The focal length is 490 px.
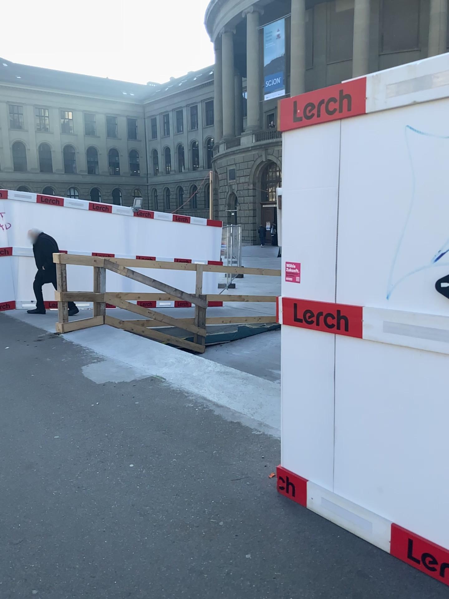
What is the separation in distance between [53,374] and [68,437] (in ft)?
4.78

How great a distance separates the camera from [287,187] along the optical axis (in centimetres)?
249

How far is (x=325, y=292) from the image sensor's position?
2.42 metres

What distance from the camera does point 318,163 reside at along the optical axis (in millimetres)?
2369

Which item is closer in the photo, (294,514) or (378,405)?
(378,405)

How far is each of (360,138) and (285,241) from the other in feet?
2.07

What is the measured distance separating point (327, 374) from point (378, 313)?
0.46m

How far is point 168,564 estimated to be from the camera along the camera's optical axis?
2.23m

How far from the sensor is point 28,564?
2262 mm

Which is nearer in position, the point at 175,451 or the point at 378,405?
the point at 378,405

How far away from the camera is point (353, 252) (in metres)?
2.27

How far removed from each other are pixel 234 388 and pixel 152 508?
6.00 feet

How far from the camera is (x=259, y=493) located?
109 inches

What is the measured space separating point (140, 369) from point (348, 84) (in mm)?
3506

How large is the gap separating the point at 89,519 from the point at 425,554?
163 centimetres

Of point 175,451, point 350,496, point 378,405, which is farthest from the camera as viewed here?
point 175,451

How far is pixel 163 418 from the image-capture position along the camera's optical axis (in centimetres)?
380

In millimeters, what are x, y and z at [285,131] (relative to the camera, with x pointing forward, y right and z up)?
(2473, 309, 808)

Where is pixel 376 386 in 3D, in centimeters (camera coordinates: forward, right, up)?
(223, 69, -42)

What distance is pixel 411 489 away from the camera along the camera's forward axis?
215cm

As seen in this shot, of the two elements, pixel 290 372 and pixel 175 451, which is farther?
pixel 175 451

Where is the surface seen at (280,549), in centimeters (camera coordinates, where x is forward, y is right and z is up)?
(231, 27, -120)

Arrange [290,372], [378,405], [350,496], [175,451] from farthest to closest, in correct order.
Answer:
1. [175,451]
2. [290,372]
3. [350,496]
4. [378,405]
